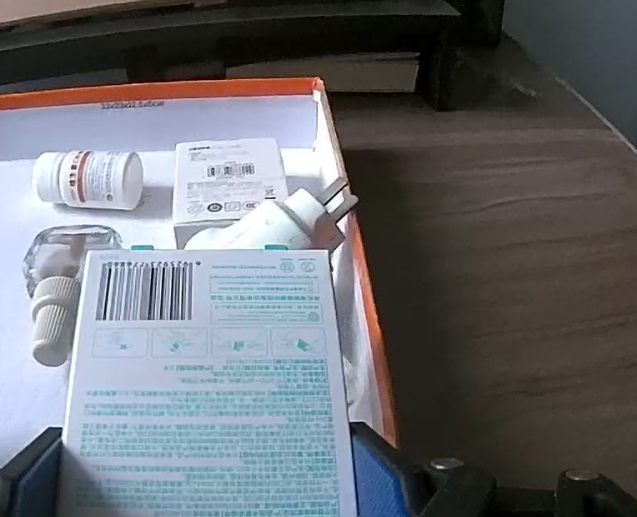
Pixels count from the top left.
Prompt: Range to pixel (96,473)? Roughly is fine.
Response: 12 cm

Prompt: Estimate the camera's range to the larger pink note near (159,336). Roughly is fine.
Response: not in the image

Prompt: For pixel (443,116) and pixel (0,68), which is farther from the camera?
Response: pixel (443,116)

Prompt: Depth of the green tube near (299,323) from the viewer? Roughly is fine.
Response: not found

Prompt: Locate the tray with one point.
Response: (371,339)

